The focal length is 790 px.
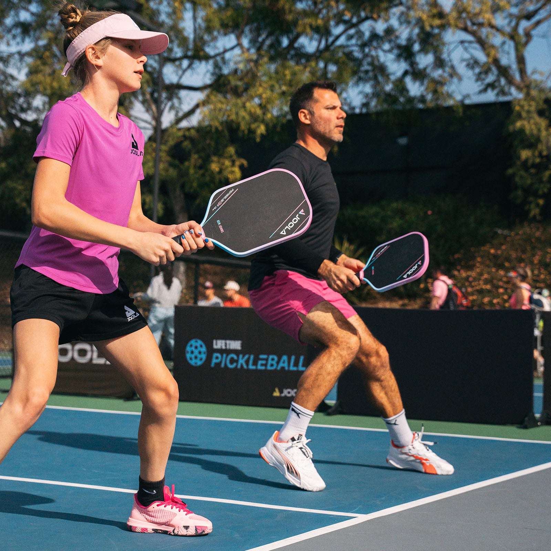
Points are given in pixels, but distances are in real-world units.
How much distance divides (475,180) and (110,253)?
20.6m

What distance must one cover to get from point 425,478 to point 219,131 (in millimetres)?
17411

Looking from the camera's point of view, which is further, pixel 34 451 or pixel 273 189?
pixel 34 451

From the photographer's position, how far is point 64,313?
315 centimetres

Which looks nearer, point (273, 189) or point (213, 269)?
point (273, 189)

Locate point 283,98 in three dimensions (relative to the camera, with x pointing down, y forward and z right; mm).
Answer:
(-4482, 20016, 196)

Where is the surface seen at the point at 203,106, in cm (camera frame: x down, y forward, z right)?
(-449, 2106, -193)

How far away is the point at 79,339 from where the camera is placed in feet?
11.2

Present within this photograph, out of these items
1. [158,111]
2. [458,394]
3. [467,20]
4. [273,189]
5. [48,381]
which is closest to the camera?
[48,381]

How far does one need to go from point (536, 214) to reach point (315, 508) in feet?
61.2

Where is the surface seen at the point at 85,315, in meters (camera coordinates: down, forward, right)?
(0.16, 3.25, -0.78)

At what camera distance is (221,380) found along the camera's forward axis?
29.1 ft

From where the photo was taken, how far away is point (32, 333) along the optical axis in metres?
3.04

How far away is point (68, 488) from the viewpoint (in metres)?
4.44

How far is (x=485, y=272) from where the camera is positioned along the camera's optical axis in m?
19.3

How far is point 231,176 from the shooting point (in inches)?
827

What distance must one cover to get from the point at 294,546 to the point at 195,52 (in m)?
19.4

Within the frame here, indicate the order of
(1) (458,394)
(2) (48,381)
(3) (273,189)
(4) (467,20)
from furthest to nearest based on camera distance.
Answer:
(4) (467,20) > (1) (458,394) > (3) (273,189) > (2) (48,381)

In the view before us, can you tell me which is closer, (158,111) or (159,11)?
(158,111)

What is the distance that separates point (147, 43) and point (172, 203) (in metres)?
20.7

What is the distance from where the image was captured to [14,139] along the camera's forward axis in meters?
22.7

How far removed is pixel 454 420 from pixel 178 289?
19.4ft

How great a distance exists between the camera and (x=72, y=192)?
3.16 meters
